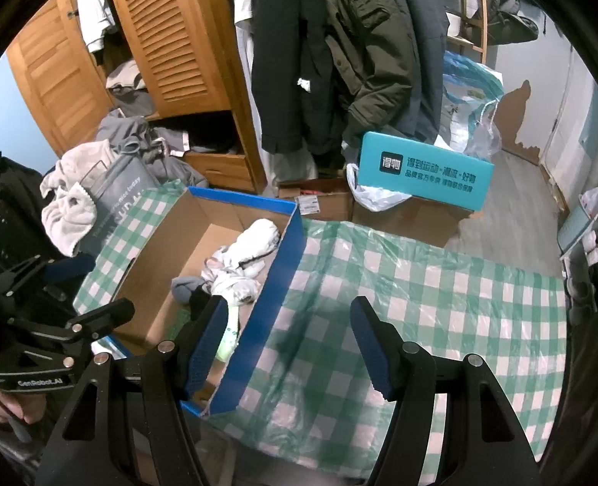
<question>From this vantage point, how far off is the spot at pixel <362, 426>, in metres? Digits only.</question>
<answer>0.249</answer>
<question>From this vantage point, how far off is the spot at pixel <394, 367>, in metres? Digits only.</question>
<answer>0.068</answer>
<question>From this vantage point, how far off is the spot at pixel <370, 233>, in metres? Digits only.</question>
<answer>0.406</answer>
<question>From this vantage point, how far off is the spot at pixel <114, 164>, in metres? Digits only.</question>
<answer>0.495</answer>
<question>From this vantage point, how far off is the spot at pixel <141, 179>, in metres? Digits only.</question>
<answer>0.594</answer>
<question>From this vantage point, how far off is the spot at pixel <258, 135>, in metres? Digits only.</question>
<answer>0.706</answer>
